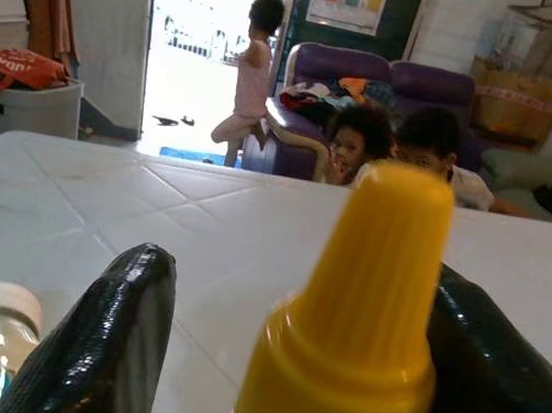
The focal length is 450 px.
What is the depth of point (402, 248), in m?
0.06
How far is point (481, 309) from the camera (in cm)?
6.6
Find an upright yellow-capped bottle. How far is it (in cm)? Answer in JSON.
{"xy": [346, 342], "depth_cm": 6.3}
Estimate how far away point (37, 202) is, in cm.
38.7
